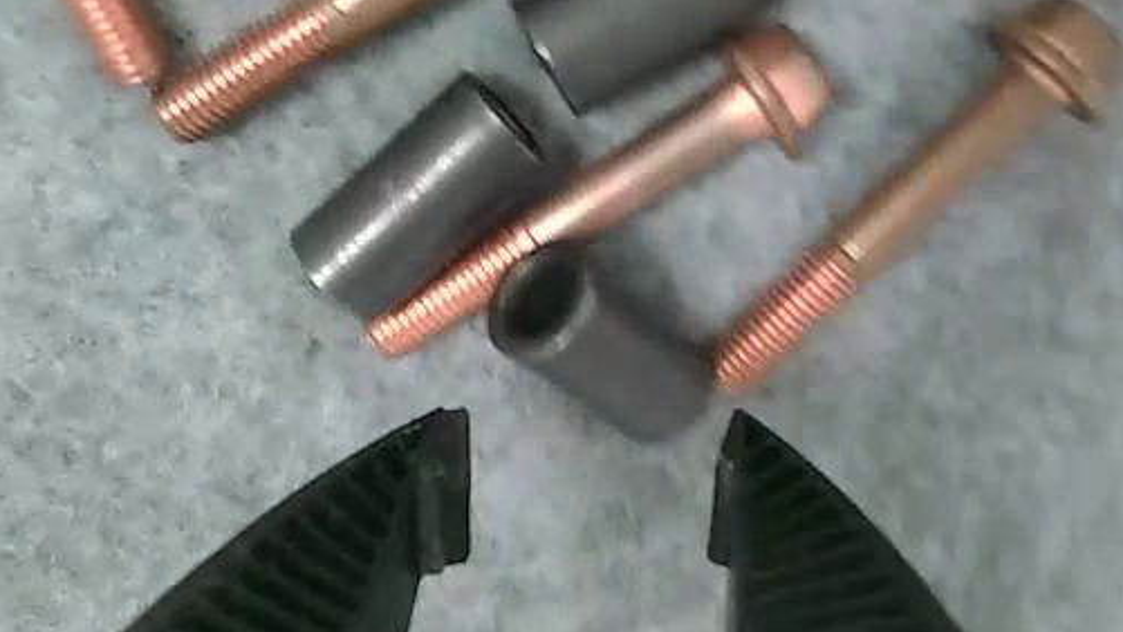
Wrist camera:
please estimate depth for the short sleeve
Report lengths in mm. -> 140 mm
Wider than 30 mm? I mean the short sleeve. -> no
